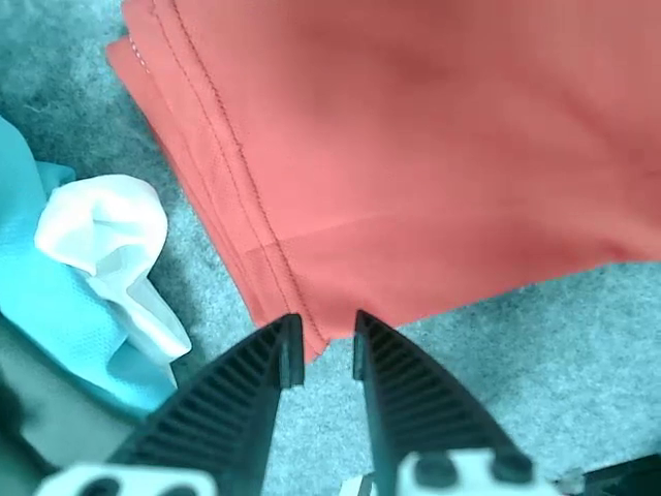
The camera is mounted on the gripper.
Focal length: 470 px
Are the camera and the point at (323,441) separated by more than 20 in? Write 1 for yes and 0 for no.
0
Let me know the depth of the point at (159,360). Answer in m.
0.195
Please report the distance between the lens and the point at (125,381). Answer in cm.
16.8
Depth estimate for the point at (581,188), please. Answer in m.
0.195
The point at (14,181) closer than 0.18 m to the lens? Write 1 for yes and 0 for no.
1
